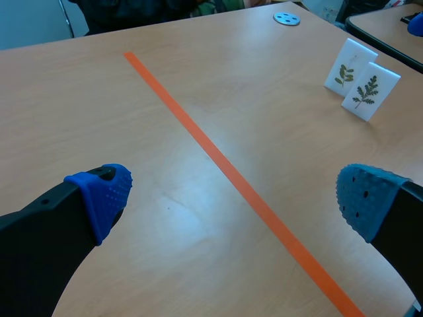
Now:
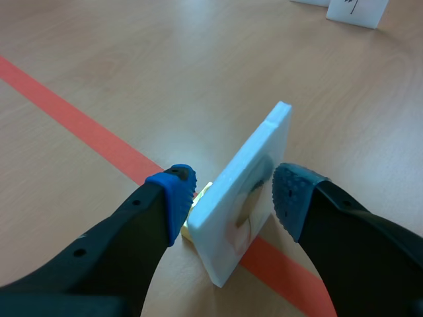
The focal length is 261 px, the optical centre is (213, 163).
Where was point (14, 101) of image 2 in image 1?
[156, 102]
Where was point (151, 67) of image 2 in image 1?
[232, 105]
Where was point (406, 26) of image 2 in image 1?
[385, 126]
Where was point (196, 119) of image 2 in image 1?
[250, 143]
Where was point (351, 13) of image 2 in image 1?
[355, 108]
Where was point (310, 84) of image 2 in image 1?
[315, 143]
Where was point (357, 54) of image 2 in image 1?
[348, 134]
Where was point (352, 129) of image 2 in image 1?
[327, 172]
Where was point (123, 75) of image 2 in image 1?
[216, 105]
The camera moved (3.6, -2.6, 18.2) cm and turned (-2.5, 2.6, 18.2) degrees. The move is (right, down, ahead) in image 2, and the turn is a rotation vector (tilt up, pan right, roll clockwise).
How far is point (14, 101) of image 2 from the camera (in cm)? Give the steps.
Match in image 1: (156, 102)
Lens distortion: small
With the camera's turn undone = (156, 102) rotated by (2.5, -2.6, -18.2) degrees = (125, 113)
Disparity in x = 125 − 14 = 111 px
Pixels from centre = 125 − 213 = -88 px
Depth = (focal length × move right − pixels from centre × move ahead) ÷ disparity = (261 × 3.6 − (-88) × 18.2) ÷ 111 = (939.6 − (-1601.6)) ÷ 111 = 2541.2 ÷ 111 = 22.9 cm
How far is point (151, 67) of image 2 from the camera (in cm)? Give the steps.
Match in image 1: (232, 105)
Lens distortion: small
With the camera's turn undone = (232, 105) rotated by (2.5, -2.6, -18.2) degrees = (199, 92)
Disparity in x = 199 − 151 = 48 px
Pixels from centre = 199 − 213 = -14 px
Depth = (focal length × move right − pixels from centre × move ahead) ÷ disparity = (261 × 3.6 − (-14) × 18.2) ÷ 48 = (939.6 − (-254.8)) ÷ 48 = 1194.4 ÷ 48 = 24.9 cm
